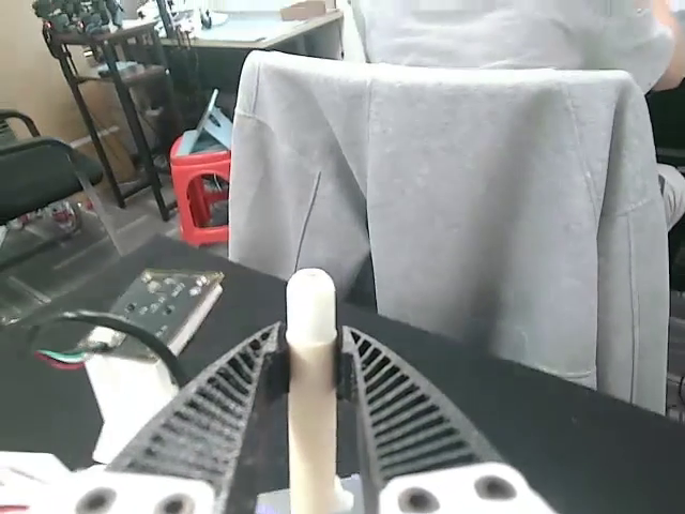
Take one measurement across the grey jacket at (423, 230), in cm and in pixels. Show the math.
Real span ~ 53.8 cm
Endpoints: (230, 220), (665, 243)
Span in pixels = sqrt((665 - 230)**2 + (243 - 220)**2) = 436 px
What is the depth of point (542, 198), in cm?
49.8
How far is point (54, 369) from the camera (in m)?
0.50
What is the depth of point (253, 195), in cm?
67.8
